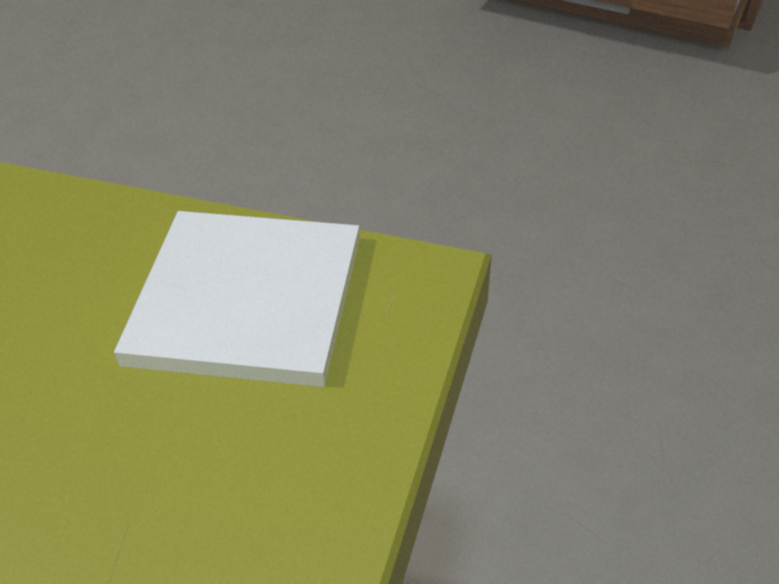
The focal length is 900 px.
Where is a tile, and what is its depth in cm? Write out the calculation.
Pixel: (243, 299)
Edge pixels: (144, 286), (343, 306)
Apparent size = sqrt((343 - 144)^2 + (306 - 286)^2) = 200 px
Real size: about 7.0 cm
Distance = focal length * real size / apparent size = 900 * 7.0 / 200 = 31.5 cm
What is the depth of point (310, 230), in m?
0.33
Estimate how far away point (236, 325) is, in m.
0.30
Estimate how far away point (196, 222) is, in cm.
33.4
